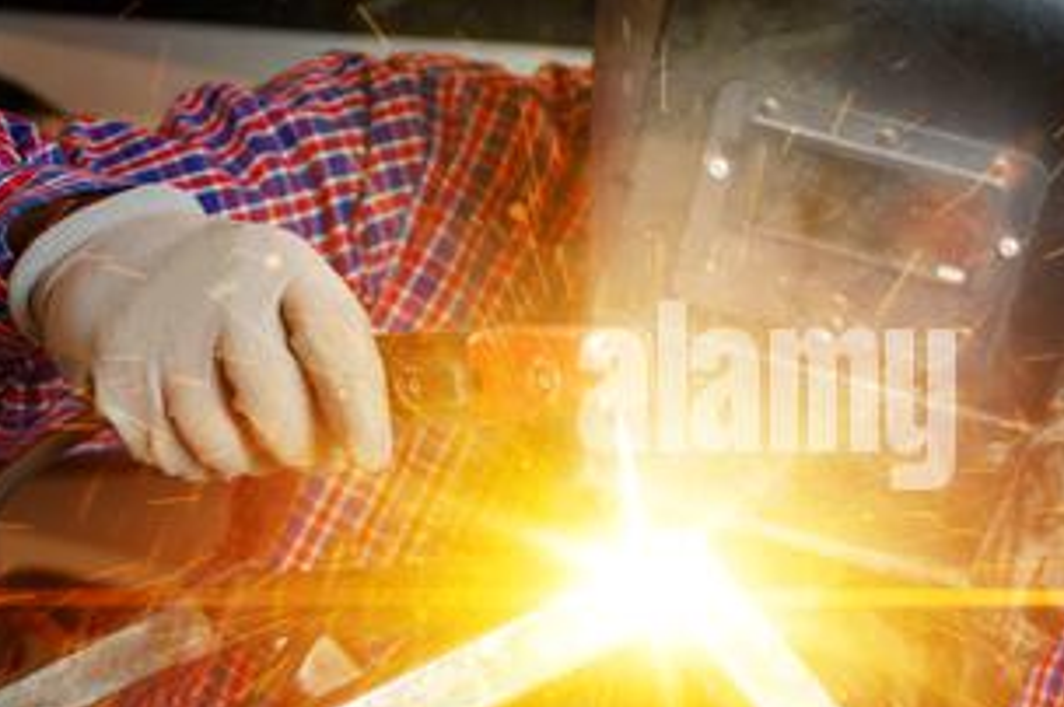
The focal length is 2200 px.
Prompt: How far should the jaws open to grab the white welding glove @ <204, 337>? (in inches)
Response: 3.9 inches

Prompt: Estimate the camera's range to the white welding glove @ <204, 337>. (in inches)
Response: 32.2 inches

